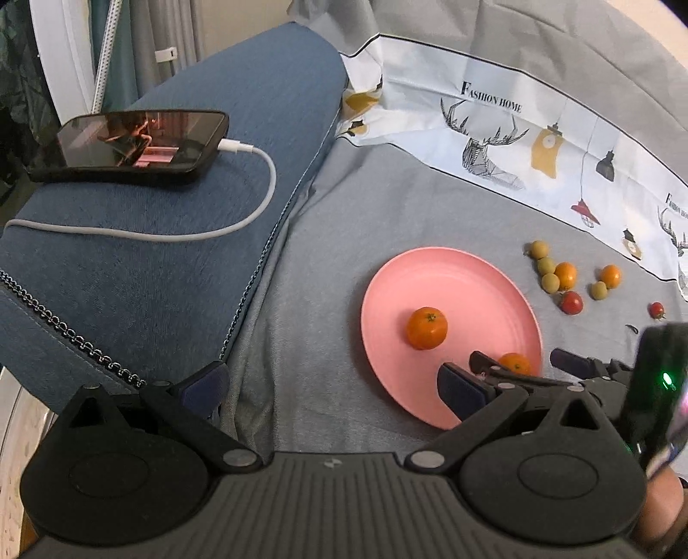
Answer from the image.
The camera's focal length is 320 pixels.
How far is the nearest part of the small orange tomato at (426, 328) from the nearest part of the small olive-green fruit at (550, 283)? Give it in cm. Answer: 19.4
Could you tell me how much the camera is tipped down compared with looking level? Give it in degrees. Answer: 55
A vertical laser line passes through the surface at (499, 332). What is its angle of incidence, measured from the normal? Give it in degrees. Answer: 10
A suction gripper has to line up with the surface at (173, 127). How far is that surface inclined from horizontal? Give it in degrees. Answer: 5
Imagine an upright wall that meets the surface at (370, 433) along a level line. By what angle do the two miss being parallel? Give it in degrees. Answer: 90
